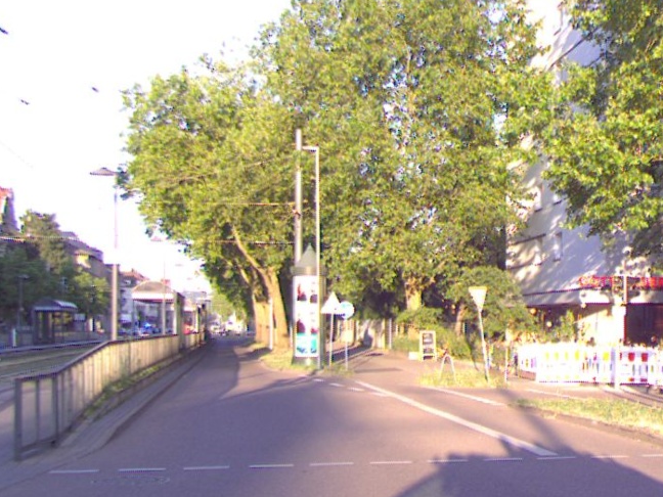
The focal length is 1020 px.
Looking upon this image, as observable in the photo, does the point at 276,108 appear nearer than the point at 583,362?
No

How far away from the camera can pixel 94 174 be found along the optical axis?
2320cm

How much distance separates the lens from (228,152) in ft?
183

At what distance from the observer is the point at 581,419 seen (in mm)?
17025

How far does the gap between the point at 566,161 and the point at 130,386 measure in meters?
13.4

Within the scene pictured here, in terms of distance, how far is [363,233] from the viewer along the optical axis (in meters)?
60.4

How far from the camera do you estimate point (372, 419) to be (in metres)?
17.8

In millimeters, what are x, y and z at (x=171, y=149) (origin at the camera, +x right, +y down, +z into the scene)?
(-9127, -5567, 63775)

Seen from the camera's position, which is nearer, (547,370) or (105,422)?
(105,422)

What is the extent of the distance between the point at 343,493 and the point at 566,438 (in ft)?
18.4

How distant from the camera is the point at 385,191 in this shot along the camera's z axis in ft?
163

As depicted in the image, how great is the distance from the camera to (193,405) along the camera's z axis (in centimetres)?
2175

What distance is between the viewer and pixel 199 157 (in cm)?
6337

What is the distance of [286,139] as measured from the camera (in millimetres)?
59646

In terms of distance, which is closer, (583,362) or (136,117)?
(583,362)

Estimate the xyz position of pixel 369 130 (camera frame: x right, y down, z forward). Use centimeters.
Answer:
(180, -497, 4535)

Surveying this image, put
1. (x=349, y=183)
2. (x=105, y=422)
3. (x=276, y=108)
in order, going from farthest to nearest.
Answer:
1. (x=276, y=108)
2. (x=349, y=183)
3. (x=105, y=422)

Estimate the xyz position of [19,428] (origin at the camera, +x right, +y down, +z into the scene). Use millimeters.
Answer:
(-4321, 2489, 15334)

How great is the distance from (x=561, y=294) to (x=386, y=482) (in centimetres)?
3417

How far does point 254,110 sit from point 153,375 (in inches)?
1260

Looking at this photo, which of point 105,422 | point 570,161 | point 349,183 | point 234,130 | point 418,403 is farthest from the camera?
point 234,130

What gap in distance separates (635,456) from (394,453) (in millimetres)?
3007

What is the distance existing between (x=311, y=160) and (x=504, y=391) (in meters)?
22.9
